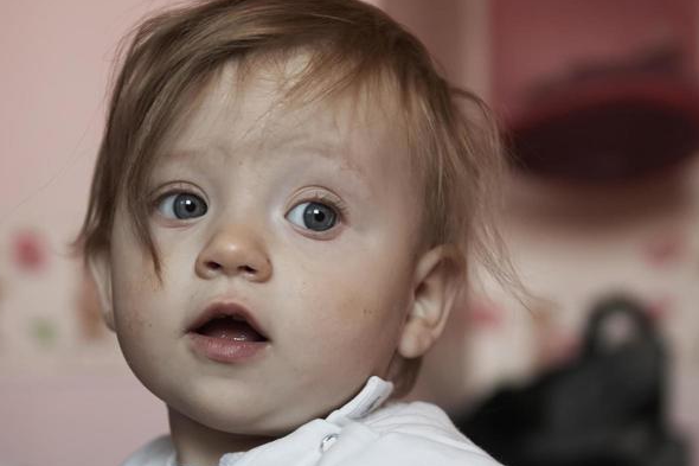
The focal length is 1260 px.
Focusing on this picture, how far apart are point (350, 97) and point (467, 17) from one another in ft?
5.48

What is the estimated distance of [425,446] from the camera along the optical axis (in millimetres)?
612

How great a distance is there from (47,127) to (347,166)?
3.27 feet

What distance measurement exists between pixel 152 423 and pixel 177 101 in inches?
35.0

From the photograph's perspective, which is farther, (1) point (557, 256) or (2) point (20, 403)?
(1) point (557, 256)

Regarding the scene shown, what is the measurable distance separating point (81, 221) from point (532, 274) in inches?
35.9

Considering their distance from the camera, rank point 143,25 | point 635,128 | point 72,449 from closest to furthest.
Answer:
point 143,25 → point 72,449 → point 635,128

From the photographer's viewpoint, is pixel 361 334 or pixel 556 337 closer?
pixel 361 334

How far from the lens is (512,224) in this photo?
2.20 metres

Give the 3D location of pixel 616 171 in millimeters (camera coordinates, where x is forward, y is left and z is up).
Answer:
(2080, -420, 95)

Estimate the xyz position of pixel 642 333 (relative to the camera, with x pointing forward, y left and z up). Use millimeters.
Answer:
(1857, -415, -146)

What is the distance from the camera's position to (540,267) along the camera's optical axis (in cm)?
221

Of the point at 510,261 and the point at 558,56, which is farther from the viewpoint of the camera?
the point at 558,56

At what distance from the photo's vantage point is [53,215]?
1566mm

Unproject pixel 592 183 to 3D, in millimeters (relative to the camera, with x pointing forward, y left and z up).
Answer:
(2188, -403, 80)

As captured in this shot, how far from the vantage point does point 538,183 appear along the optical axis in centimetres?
222

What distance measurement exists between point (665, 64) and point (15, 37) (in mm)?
932

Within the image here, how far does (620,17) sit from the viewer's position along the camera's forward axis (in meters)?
2.00

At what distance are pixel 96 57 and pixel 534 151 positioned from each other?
773mm

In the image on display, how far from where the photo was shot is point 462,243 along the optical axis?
0.75 m

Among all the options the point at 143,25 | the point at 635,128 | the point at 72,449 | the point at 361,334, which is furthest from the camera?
the point at 635,128

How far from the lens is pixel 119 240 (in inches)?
27.2

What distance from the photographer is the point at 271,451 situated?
632mm
